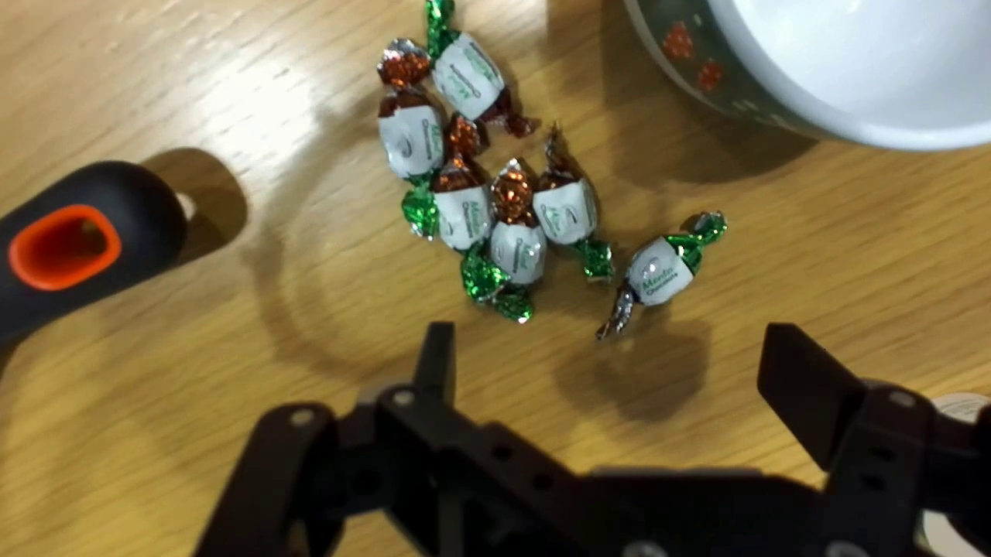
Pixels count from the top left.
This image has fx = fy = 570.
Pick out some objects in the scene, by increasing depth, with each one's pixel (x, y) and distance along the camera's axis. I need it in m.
1. black orange handle: [103, 230], 0.161 m
2. wrapped candy: [465, 76], 0.173 m
3. white round object: [466, 76], 0.173 m
4. wrapped candy: [409, 127], 0.180 m
5. white round object: [411, 138], 0.181 m
6. wrapped candy: [460, 192], 0.189 m
7. wrapped candy: [564, 206], 0.190 m
8. white round object: [567, 214], 0.191 m
9. white round object: [466, 219], 0.192 m
10. wrapped candy: [663, 268], 0.195 m
11. wrapped candy: [518, 243], 0.195 m
12. white round object: [656, 272], 0.195 m
13. white round object: [519, 251], 0.196 m

